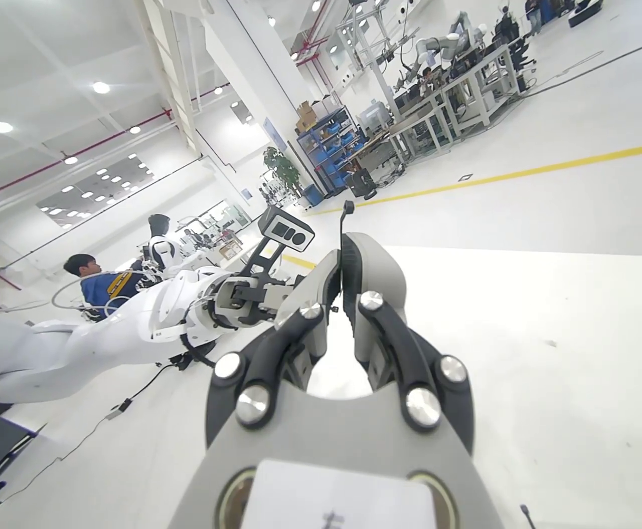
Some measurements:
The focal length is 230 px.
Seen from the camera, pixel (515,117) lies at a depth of 285 cm.
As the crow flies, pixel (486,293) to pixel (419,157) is 400 cm.
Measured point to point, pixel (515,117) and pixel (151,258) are 461 cm apart.
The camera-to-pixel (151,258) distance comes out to 235 cm.
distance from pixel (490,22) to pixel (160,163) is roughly 840 cm
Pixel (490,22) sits 417 cm from the camera.
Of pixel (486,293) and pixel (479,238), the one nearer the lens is pixel (486,293).
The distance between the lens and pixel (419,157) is 387 cm.
